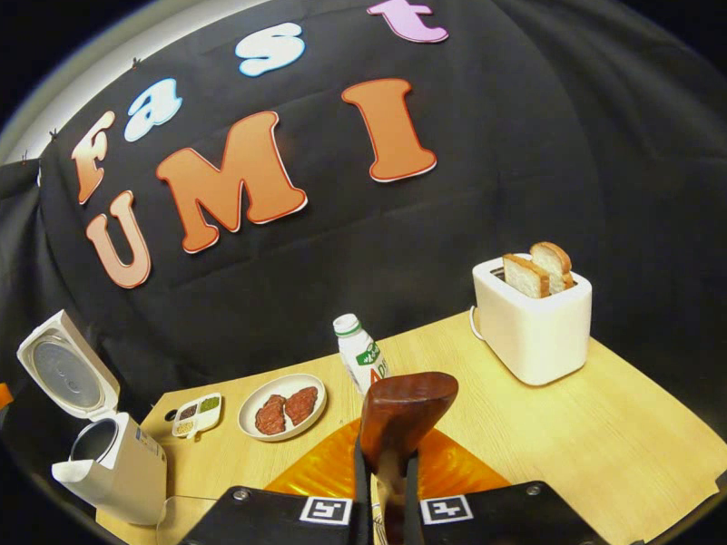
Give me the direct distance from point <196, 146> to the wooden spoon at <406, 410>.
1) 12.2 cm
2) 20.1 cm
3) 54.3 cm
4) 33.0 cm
3)
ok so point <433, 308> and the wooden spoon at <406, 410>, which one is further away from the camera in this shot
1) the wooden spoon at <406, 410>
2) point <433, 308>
2)
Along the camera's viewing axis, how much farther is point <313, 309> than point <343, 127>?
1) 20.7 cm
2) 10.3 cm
2)
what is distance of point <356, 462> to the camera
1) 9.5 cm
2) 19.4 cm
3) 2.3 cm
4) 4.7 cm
1)
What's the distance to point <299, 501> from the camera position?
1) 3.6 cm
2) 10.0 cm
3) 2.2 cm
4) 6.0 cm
4)
